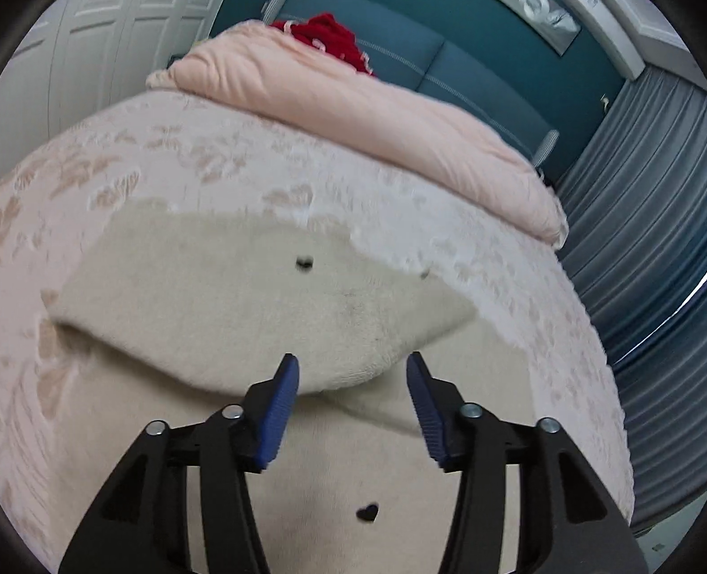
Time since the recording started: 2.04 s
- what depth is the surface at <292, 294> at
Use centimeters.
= 28.9
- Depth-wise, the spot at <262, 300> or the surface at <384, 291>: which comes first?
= spot at <262, 300>
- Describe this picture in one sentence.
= Two black gripper fingers with blue tips reach over a bed where a partly folded beige cloth with small dark hearts lies on a pale patterned cover.
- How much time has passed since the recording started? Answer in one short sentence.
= 2.04 s have passed since the recording started.
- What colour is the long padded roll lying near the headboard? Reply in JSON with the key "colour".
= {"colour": "light pink"}
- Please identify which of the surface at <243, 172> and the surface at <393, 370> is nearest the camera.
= surface at <393, 370>
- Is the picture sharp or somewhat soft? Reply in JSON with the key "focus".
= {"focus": "somewhat soft"}
